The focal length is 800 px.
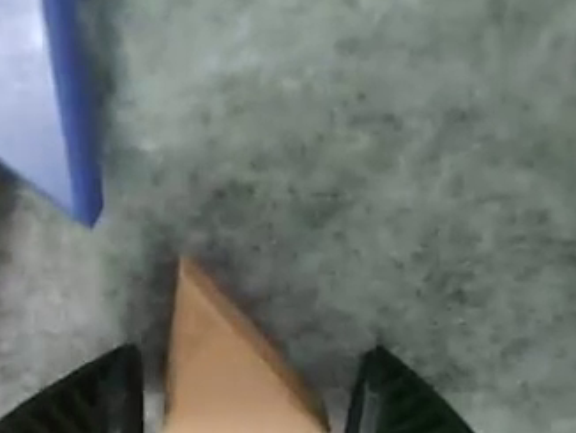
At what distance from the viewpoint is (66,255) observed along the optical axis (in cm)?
10.7

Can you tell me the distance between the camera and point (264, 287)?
4.40 inches

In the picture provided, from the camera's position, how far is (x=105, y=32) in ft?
0.311

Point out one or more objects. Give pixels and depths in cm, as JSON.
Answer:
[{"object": "small tan triangle", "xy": [227, 400], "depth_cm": 11.1}]

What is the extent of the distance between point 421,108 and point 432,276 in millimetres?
24

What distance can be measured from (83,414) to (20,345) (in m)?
0.017

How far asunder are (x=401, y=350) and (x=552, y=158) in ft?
0.109

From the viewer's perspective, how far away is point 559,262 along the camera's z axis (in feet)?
0.370

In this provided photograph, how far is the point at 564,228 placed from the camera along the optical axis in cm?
11.1

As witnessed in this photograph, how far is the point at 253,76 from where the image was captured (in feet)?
0.324

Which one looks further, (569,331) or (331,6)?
(569,331)

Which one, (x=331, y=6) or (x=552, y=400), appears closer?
(x=331, y=6)

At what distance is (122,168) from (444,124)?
4.1 centimetres

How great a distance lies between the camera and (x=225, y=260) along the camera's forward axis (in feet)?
0.359

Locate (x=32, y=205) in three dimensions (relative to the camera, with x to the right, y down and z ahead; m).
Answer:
(-0.034, -0.001, 0.104)

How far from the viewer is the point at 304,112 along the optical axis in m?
0.101

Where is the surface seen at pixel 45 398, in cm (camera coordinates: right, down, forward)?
(-3.2, 2.4, 10.3)
